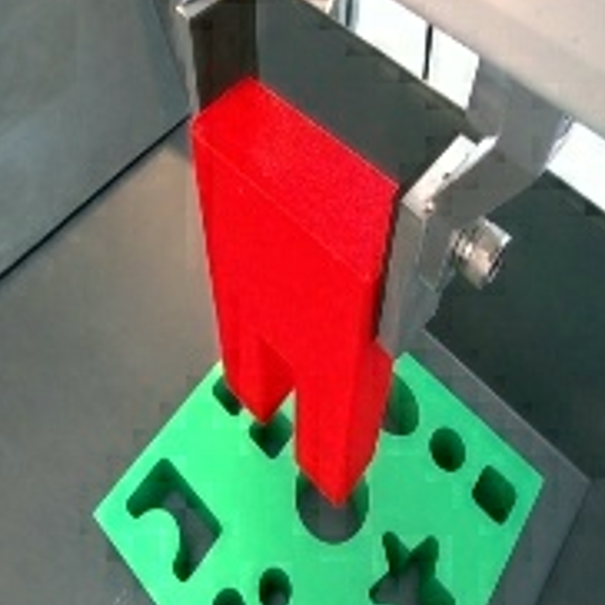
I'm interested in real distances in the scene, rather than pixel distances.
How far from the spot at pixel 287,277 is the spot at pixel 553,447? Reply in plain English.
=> approx 38.1 cm
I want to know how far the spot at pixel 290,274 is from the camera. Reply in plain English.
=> 14.4 cm, roughly.
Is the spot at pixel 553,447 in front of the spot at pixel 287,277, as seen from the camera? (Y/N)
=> N
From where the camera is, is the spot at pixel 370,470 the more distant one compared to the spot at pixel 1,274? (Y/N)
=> N
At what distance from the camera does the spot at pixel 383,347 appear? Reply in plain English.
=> Its depth is about 13.9 cm.
